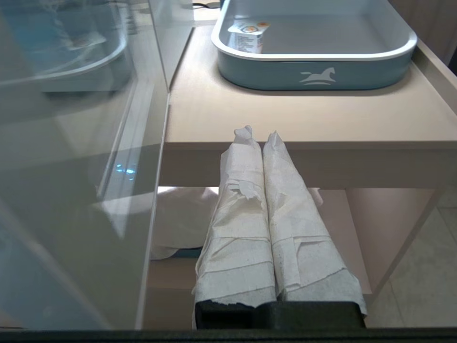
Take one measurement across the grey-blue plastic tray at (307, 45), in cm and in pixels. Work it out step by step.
True span ≈ 32.5 cm
Endpoints: (213, 45), (415, 45)
Apparent span = 415 - 213 = 202 px
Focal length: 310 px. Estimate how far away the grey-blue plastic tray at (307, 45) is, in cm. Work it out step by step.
Distance from the camera = focal length * true span / apparent span = 310 * 32.5 / 202 = 49.9 cm
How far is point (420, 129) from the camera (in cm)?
43.3
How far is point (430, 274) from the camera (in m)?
1.229
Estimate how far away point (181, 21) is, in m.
0.603
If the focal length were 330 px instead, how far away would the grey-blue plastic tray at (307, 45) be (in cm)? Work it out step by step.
Distance from the camera = focal length * true span / apparent span = 330 * 32.5 / 202 = 53.1 cm
